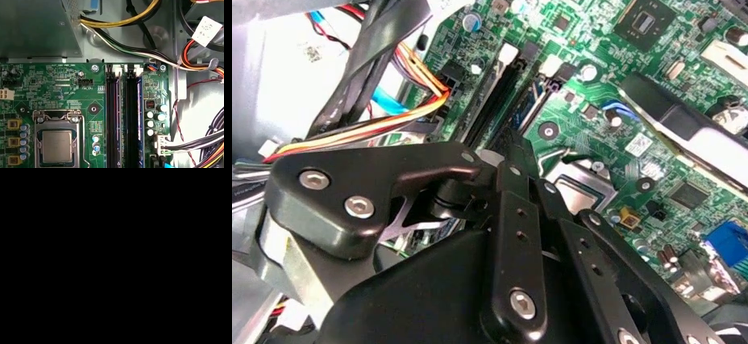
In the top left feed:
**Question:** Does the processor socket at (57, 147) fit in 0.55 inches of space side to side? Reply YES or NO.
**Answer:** NO

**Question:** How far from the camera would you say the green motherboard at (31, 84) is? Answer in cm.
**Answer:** 19.4

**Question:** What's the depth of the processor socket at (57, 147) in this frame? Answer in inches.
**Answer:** 7.4

